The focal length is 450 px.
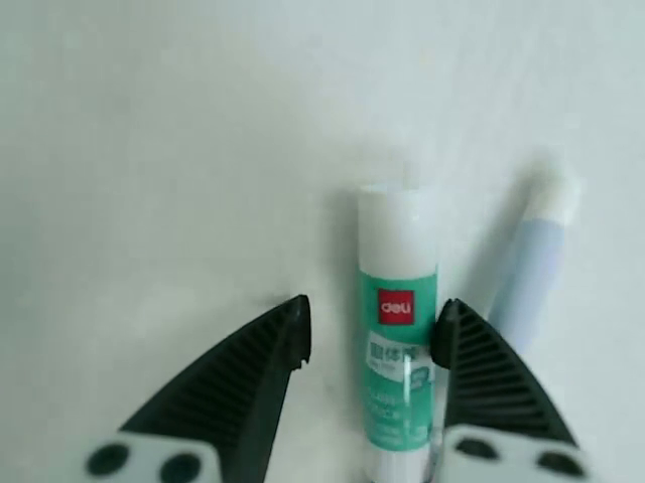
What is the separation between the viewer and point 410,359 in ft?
0.422

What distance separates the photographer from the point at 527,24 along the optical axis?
0.400 feet

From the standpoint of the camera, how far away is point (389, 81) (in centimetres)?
12.3

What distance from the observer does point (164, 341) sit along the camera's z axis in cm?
13.6

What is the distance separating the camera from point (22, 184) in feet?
0.401

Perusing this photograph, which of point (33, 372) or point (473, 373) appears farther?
point (33, 372)

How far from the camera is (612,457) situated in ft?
0.528

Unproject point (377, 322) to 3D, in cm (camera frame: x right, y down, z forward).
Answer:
(1.3, 2.3, 12.7)

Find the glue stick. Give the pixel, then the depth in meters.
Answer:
(398, 333), 0.126 meters

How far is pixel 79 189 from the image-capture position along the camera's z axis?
0.406 feet

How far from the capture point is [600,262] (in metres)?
0.141

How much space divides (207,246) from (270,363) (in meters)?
0.042

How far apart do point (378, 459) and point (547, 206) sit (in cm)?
9.3

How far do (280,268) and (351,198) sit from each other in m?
0.029

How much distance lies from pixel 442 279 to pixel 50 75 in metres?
0.121

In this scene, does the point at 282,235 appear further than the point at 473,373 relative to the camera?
Yes

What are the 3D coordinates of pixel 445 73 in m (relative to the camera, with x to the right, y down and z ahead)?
(0.031, -0.046, 0.123)
